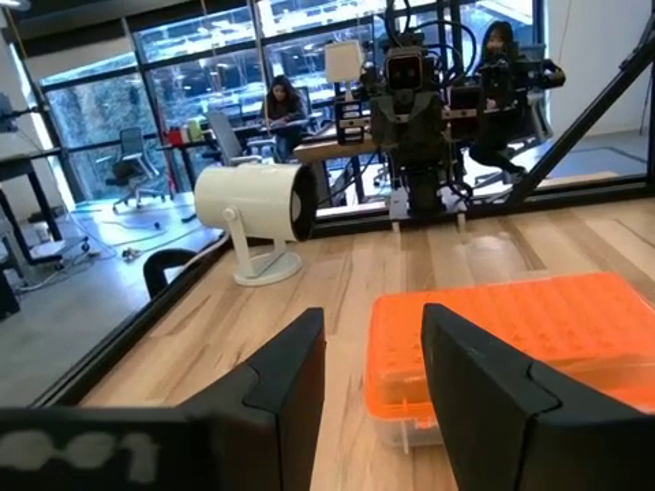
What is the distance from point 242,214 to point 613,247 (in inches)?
18.61

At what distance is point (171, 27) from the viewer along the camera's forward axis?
432.9cm

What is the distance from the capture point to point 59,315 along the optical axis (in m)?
2.809

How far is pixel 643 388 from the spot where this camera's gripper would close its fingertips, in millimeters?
247

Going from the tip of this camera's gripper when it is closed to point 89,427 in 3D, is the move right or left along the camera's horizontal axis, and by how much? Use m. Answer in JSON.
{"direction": "left", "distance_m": 0.032}

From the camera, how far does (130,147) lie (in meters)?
4.668

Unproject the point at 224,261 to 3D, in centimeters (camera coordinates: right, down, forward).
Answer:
(-17.5, 2.7, 75.8)

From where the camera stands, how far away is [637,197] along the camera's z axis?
67.5 cm

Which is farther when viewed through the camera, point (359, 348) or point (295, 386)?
point (359, 348)

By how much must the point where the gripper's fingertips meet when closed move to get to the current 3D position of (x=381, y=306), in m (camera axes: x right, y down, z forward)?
(0.034, 0.032, 0.271)

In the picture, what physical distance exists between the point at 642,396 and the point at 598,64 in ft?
14.052

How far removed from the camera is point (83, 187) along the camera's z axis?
15.800 ft

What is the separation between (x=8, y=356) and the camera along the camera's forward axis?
2.397 meters

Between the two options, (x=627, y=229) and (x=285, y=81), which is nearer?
(x=627, y=229)

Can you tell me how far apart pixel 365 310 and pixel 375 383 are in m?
0.218

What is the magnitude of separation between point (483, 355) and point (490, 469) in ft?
0.060

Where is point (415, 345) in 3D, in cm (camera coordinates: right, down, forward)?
(6.3, 7.1, 31.2)

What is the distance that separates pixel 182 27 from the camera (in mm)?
4316

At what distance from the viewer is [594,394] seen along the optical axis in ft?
0.204

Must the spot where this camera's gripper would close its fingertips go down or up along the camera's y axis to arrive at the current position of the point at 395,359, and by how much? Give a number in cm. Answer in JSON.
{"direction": "down", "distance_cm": 5.8}

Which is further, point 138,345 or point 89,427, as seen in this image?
point 138,345

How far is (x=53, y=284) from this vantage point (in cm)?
342.3

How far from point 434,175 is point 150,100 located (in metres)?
4.480

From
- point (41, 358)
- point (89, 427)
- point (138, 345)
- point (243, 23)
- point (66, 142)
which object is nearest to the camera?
point (89, 427)

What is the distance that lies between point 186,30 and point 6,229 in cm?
244.2

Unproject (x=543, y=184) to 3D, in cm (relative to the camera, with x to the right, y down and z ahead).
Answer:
(37.6, -10.5, 75.6)

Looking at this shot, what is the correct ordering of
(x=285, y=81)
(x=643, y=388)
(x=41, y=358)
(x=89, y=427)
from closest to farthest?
1. (x=89, y=427)
2. (x=643, y=388)
3. (x=41, y=358)
4. (x=285, y=81)
